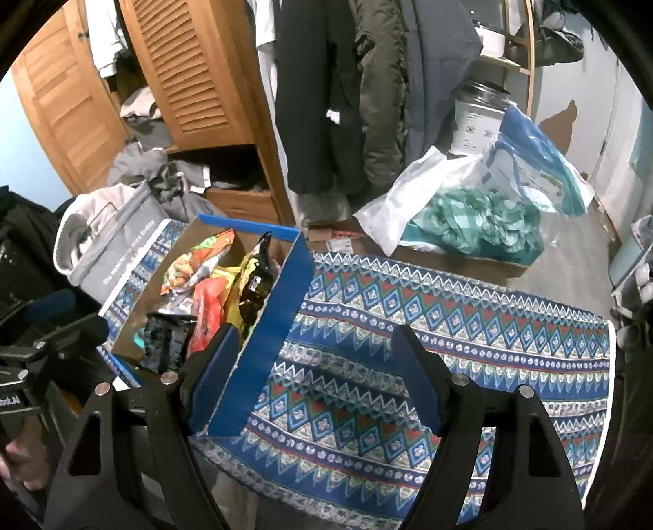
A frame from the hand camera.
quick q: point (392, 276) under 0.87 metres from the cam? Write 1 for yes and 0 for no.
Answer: 1
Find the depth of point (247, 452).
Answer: 0.27 metres
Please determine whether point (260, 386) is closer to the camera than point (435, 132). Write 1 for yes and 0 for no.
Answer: 1
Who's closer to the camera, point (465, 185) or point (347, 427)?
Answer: point (347, 427)
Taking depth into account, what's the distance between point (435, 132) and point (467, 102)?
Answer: 0.21 metres
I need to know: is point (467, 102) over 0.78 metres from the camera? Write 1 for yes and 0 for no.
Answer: 0
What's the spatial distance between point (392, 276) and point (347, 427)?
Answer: 0.24 metres
